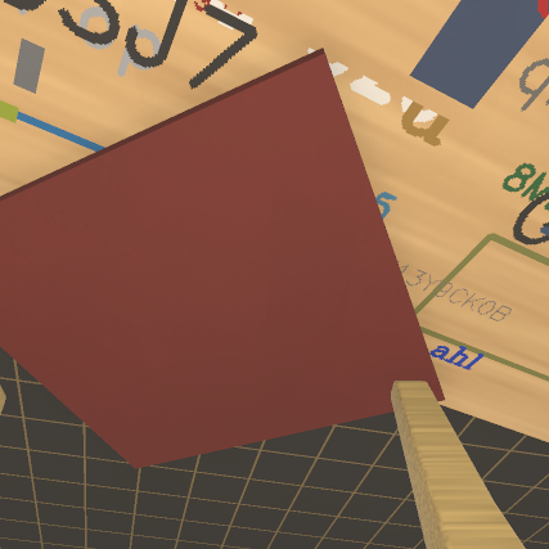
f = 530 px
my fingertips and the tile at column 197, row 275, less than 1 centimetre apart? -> Nope
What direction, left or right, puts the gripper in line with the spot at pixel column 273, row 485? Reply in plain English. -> Compared with the jaws, the spot at pixel column 273, row 485 is off to the right.
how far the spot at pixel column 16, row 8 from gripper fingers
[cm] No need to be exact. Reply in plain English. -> The separation between the fingertips and the spot at pixel column 16, row 8 measures 8 centimetres.
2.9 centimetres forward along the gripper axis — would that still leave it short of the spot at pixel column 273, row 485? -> Nope
